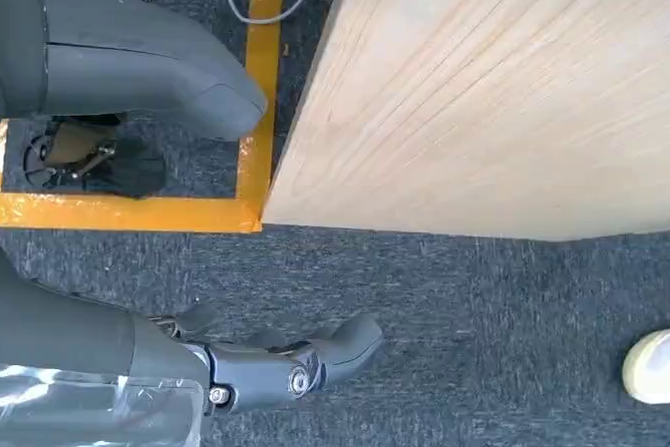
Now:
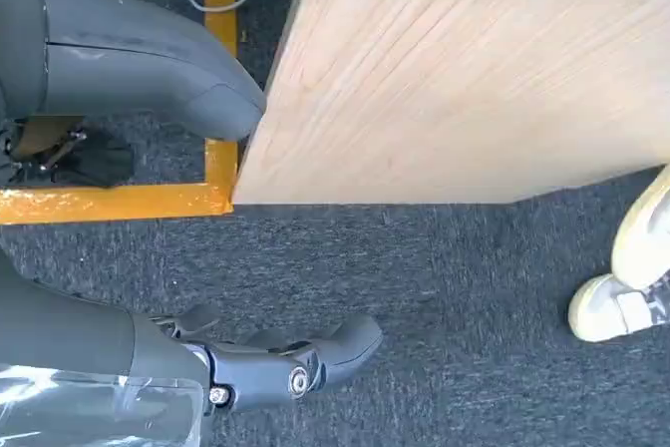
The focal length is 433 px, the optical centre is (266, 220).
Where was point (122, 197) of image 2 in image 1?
[151, 208]
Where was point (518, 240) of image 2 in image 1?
[569, 283]
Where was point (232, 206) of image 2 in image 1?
[262, 224]
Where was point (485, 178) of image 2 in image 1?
[535, 218]
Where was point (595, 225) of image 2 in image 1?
[662, 273]
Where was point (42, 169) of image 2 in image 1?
[74, 176]
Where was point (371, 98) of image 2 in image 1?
[408, 140]
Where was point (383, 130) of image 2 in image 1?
[421, 169]
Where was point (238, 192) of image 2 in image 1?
[268, 210]
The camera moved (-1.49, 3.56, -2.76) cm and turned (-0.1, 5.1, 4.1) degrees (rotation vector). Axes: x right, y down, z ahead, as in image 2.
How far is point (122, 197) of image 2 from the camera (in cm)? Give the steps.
Same point in image 1: (151, 208)
Lens distortion: small
With the camera's turn undone = (151, 208) rotated by (0.1, -5.1, -4.1) degrees = (108, 217)
Shift in y = 217 - 197 = 20 px
Pixels from centre = 217 - 220 = -3 px
Depth = (focal length · move down - pixels from centre · move ahead) / shift = (433 · 3.56 - (-3) · (-2.76)) / 20 = (1541.48 - 8.28) / 20 = 1533.2 / 20 = 76.7 cm
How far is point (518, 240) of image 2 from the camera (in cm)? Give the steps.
Same point in image 1: (569, 283)
Lens distortion: small
With the camera's turn undone = (569, 283) rotated by (0.1, -5.1, -4.1) degrees = (518, 259)
Shift in y = 259 - 240 = 19 px
Pixels from centre = 259 - 220 = 39 px
Depth = (focal length · move down - pixels from centre · move ahead) / shift = (433 · 3.56 - 39 · (-2.76)) / 19 = (1541.48 - (-107.64)) / 19 = 1649.12 / 19 = 86.8 cm
